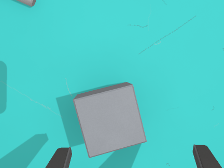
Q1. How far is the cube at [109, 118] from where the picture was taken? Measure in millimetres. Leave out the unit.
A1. 148

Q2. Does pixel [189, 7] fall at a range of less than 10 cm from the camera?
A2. no

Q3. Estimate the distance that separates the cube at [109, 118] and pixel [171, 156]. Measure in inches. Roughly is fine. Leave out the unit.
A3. 3

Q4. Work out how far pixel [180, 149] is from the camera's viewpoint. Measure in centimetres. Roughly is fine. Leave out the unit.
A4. 19

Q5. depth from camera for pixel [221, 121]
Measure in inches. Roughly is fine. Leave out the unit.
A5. 7

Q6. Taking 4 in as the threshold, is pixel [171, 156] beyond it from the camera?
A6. yes

